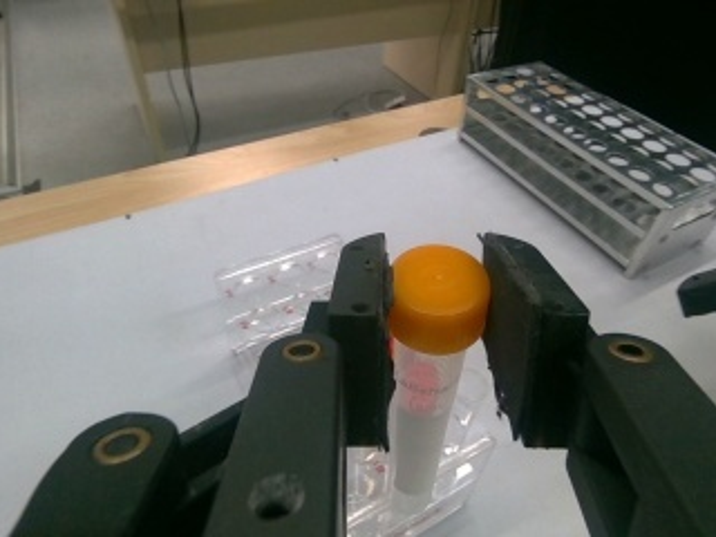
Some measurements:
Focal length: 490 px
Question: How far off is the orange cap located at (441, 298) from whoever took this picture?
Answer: 10 cm

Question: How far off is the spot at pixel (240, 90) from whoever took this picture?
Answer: 211 cm

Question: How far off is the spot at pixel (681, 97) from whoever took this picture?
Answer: 101 cm

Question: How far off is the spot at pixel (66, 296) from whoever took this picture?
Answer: 36 cm

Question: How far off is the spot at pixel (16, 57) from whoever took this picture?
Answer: 231 cm

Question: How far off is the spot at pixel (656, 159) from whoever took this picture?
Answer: 38 cm

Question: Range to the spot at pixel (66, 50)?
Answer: 239 cm

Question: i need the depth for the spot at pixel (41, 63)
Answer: 227 cm

